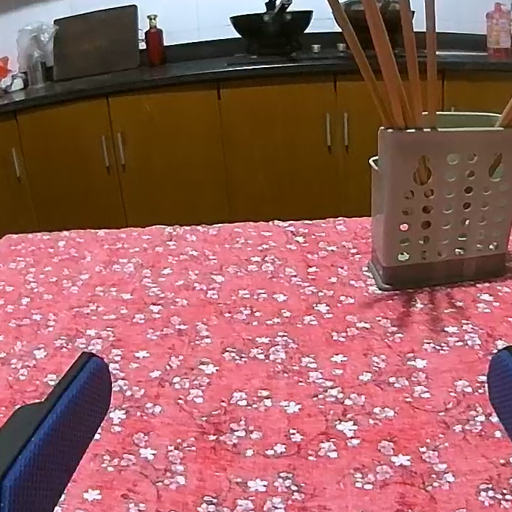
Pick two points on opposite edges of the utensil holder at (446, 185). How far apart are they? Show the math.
Physical span ~ 15.6 cm
Edges: (449, 283), (450, 112)
Span in pixels = sqrt((450 - 449)**2 + (283 - 112)**2) = 171 px
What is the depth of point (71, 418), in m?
0.085
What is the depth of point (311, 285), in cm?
40.8
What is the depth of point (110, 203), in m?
1.518
